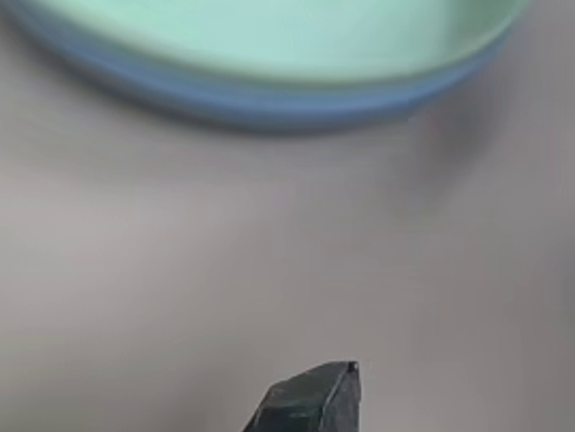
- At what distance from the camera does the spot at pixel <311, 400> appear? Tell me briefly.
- 8.3 centimeters or so.
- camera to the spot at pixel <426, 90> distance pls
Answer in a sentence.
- The depth is 27.6 centimeters.
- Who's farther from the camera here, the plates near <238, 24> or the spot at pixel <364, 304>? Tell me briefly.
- The plates near <238, 24>, by depth.
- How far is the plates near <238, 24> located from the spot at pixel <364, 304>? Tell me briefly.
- 11.8 centimeters
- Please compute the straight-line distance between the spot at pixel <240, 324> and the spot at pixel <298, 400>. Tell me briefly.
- Close to 15.7 centimeters.
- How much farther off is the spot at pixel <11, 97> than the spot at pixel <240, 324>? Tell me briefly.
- Just about 4.3 centimeters.
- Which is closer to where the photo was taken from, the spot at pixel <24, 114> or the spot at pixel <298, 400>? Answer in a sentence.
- The spot at pixel <298, 400> sits closer.
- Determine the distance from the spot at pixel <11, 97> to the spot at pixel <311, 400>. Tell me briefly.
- approx 22.4 centimeters
